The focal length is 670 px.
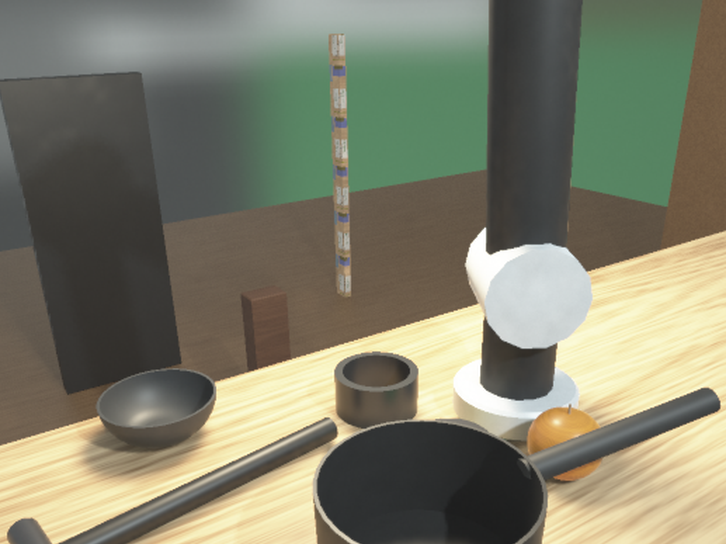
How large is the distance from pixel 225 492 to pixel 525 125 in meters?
0.432

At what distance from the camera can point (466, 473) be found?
565 mm

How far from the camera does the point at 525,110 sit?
2.002 feet

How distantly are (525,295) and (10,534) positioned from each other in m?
0.504

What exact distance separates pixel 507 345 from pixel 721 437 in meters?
0.245

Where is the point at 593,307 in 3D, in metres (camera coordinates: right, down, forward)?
(0.352, 0.054, 1.033)

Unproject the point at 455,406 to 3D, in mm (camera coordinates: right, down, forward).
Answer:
(103, 150, 740)

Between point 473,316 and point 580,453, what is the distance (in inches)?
19.60

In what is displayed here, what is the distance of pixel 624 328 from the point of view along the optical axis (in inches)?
37.76

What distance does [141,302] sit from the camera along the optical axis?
2684 mm

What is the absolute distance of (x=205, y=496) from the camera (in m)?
0.593

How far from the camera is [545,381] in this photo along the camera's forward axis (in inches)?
27.89

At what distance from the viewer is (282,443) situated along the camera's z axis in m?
0.654

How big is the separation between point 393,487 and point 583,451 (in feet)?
0.541

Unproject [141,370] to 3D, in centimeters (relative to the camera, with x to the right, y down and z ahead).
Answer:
(-92.6, 41.0, 275.9)

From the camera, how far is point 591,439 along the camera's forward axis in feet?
1.701

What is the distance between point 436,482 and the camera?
57.9cm
